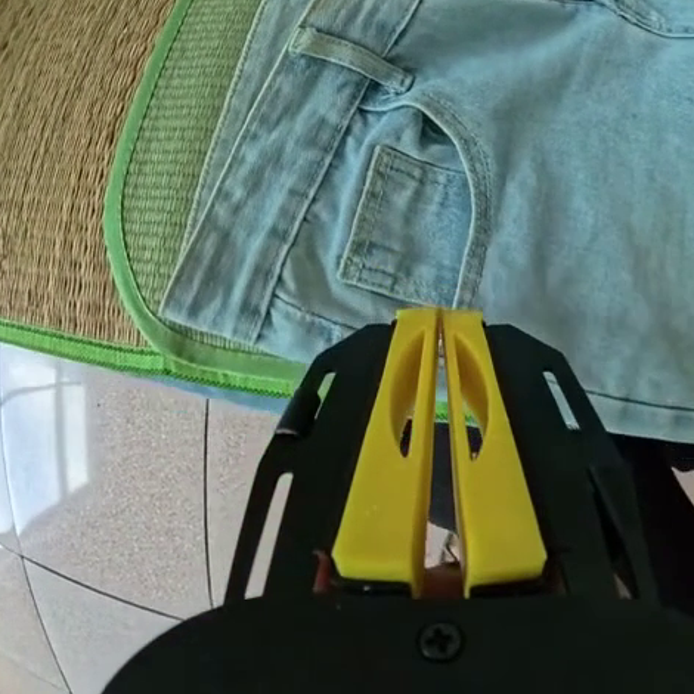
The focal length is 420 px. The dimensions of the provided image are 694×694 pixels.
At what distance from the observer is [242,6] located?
0.796 feet

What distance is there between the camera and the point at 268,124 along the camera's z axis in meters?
0.23

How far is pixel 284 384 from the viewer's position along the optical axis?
0.26m

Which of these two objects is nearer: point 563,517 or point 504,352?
point 563,517

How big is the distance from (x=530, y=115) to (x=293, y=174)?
15.3 cm

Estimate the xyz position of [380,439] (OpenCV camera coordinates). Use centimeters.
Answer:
(0.6, 1.9, 8.3)

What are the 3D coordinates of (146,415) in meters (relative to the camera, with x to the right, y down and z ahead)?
(-0.453, 0.152, 0.892)

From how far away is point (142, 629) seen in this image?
0.96m

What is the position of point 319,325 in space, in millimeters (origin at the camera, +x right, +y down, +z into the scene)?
(-15, -12, 234)

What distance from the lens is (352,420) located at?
3.46 inches

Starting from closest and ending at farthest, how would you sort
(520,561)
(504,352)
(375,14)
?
(520,561)
(504,352)
(375,14)

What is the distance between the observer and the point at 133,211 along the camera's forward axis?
0.26 m

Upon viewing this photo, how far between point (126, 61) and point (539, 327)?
1.163 ft

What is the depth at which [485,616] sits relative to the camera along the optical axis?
4.9 centimetres

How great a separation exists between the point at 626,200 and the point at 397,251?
0.16 meters

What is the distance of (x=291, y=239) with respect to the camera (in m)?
0.23

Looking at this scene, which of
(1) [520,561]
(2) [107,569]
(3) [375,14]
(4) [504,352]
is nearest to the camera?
(1) [520,561]

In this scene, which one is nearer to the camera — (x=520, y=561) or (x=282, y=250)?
(x=520, y=561)

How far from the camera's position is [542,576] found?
0.191 feet

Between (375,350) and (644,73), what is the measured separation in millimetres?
307

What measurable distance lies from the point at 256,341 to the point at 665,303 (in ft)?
0.86

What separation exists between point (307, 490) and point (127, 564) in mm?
1159

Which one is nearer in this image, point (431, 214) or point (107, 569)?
point (431, 214)
